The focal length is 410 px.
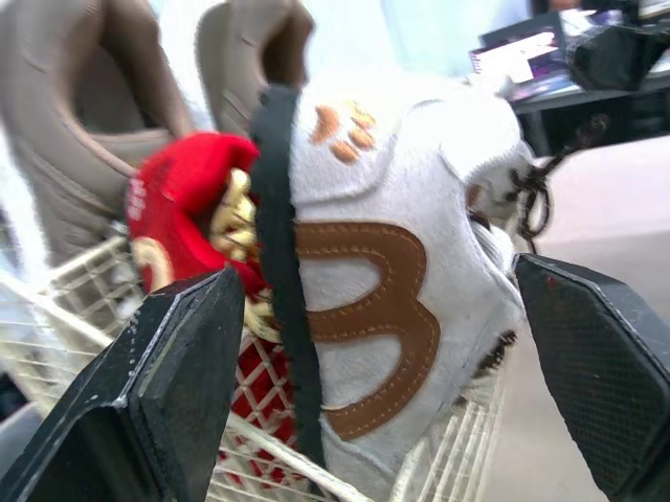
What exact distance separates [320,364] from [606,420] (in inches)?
2.91

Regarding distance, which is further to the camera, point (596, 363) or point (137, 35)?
point (137, 35)

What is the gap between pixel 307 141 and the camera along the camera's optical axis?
0.345 ft

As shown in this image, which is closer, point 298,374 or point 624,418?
point 624,418

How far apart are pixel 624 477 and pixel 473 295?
0.051m

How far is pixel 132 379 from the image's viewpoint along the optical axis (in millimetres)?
58

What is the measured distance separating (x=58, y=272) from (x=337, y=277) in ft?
0.421

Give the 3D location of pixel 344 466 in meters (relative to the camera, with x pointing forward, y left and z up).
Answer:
(0.129, -0.002, -0.070)

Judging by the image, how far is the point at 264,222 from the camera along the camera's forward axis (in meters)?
0.111

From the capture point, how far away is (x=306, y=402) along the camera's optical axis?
0.127 metres

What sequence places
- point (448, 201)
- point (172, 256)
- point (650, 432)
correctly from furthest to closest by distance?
point (172, 256) → point (448, 201) → point (650, 432)

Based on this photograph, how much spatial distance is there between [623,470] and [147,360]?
77 millimetres

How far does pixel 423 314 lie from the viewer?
11.2cm

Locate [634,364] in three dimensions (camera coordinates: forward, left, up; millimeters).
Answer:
(61, -45, -18)

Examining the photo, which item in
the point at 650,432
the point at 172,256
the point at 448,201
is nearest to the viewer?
the point at 650,432

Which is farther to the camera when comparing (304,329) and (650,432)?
(304,329)

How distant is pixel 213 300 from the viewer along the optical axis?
79 mm

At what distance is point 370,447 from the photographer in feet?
0.411

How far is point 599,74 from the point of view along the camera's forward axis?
18.7cm

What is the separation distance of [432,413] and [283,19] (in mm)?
255

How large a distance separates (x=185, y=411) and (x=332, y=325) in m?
0.057

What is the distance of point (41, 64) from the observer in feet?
0.531

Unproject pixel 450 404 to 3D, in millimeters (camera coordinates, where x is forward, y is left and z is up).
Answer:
(119, -33, -46)
